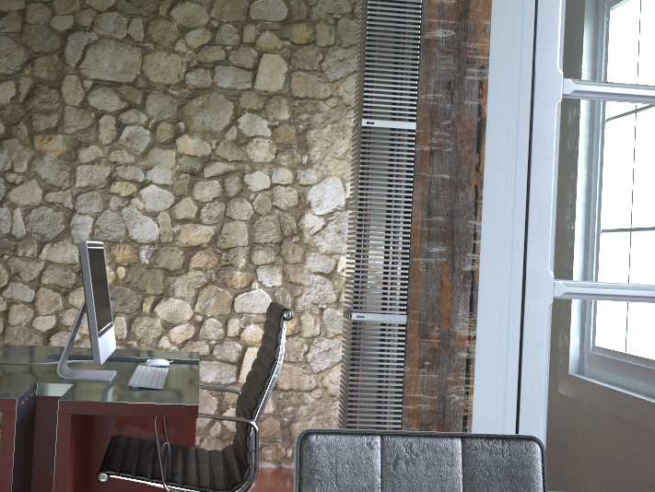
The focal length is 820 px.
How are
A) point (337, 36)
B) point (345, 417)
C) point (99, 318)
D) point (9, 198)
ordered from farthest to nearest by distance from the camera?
point (337, 36) → point (9, 198) → point (99, 318) → point (345, 417)

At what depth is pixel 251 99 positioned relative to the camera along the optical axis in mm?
4616

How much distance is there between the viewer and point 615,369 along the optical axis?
5.87ft

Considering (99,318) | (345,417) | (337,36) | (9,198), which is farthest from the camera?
(337,36)

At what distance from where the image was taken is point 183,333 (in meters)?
4.55

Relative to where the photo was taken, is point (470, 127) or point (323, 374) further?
point (323, 374)

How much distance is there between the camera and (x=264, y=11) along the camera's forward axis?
4629 mm

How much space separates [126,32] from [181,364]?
83.5 inches

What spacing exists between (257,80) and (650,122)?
310 centimetres

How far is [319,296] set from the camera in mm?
4671

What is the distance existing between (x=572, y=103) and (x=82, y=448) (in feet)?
6.29

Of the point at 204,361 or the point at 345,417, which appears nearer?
the point at 345,417

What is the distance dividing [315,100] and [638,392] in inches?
125

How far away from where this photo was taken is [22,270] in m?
4.41

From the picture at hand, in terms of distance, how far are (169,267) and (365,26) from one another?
3.06 m

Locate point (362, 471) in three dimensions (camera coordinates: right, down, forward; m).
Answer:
(0.06, 0.37, 1.36)

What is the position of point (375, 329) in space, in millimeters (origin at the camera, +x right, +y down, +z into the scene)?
(99, 174, 1714)

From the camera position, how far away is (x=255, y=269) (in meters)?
4.61

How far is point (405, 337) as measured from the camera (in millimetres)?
1698

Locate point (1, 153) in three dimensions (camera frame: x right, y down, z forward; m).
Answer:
(-1.79, -0.51, 4.40)

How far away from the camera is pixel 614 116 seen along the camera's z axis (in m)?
1.79

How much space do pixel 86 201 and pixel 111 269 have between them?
0.40 meters
